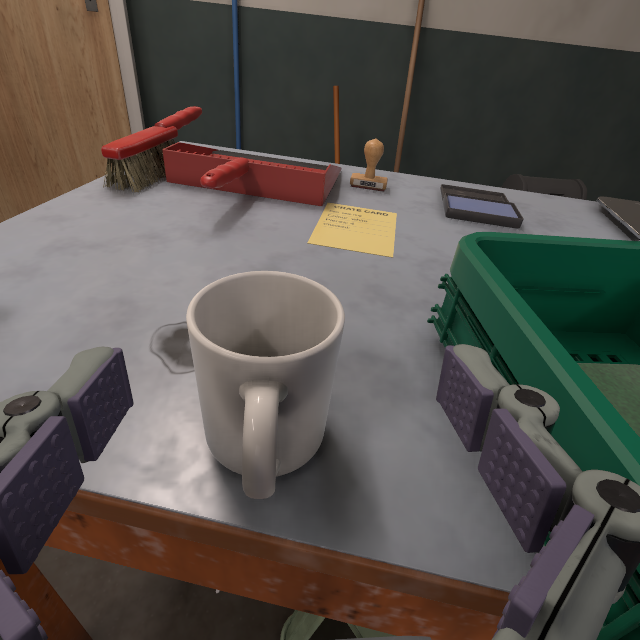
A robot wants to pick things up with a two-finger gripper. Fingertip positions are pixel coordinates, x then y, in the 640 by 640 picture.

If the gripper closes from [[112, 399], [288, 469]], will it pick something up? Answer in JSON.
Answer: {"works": false, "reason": "off_balance"}

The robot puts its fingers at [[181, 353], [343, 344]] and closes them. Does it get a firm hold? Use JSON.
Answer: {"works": true}

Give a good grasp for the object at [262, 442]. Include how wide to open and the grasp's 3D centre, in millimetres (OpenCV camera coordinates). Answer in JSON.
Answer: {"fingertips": [[185, 341], [332, 400]], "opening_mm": 90, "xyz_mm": [-35, 26, 211]}

